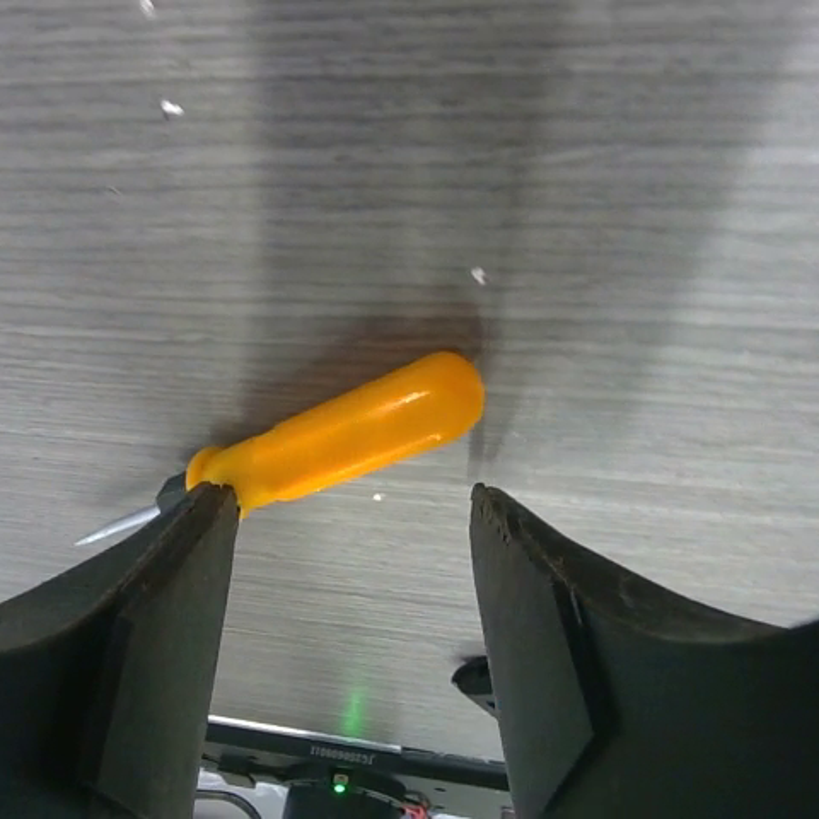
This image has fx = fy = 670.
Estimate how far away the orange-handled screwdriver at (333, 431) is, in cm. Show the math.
Physical span ≈ 1.6 cm
Opposite edges: (322, 405), (352, 477)
Span in the image = √((352 - 322)² + (477 - 405)²) = 78 px
Distance from the camera = focal length × physical span / span in the image = 670 × 1.6 / 78 = 13.7 cm
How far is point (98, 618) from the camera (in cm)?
7.4
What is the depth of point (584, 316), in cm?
12.0
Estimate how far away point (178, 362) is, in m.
0.148
